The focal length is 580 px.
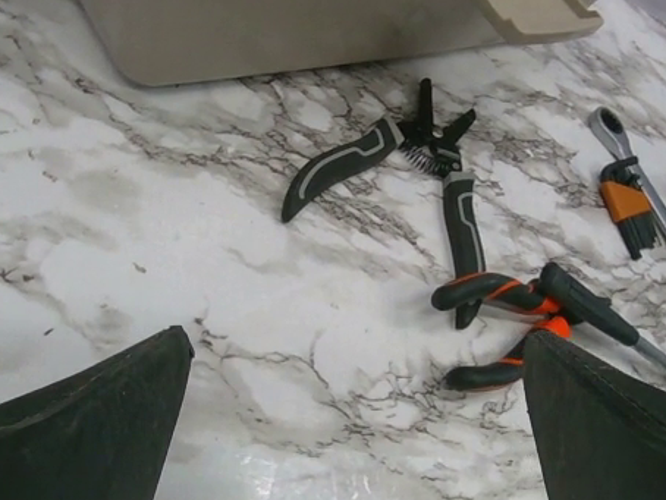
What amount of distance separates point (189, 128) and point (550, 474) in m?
0.24

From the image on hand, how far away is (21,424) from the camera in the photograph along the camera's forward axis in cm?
8.9

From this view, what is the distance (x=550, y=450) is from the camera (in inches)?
4.78

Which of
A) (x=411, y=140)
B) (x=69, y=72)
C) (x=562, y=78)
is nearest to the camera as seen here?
(x=69, y=72)

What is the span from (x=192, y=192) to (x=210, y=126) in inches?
1.68

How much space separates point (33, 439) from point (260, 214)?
0.679 feet

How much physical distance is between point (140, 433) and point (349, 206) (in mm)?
208

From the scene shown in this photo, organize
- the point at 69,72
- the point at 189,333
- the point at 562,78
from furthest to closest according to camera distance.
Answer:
the point at 562,78 > the point at 69,72 > the point at 189,333

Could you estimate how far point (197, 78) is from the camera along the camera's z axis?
11.69 inches

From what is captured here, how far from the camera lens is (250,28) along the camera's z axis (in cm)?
27.6

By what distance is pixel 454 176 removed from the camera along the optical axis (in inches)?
13.67

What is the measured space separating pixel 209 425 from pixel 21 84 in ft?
0.56

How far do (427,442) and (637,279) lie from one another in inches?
9.06

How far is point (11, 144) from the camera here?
252mm

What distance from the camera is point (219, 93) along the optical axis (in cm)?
31.3

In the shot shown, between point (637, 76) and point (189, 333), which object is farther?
point (637, 76)

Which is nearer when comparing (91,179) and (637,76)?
(91,179)

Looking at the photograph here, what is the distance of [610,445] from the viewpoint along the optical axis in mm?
90

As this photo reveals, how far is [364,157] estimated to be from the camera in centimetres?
32.4

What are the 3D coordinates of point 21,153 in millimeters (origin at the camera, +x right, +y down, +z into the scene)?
(-130, -40, 252)

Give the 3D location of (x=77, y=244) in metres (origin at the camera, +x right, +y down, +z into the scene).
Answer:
(-0.104, -0.002, 0.243)

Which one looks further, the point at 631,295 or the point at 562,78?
the point at 562,78

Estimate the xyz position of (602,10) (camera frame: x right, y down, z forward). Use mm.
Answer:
(283, -252, 588)
